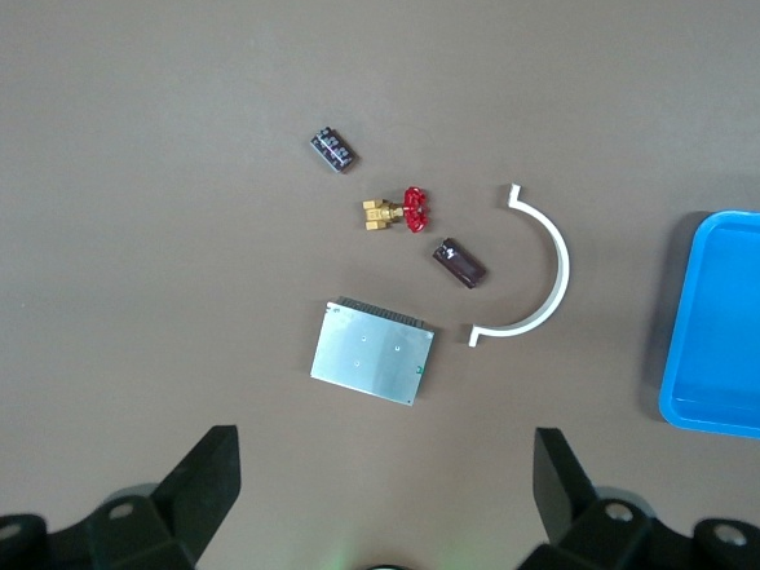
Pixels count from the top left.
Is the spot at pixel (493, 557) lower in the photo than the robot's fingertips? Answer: Yes
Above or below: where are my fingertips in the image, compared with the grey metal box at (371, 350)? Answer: Below
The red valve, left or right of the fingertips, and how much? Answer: Right: 0.7 cm
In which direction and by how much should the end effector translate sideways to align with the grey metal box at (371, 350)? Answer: Left: 4.5 cm
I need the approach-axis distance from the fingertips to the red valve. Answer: 40.5 cm
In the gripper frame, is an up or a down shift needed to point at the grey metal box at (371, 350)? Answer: Down
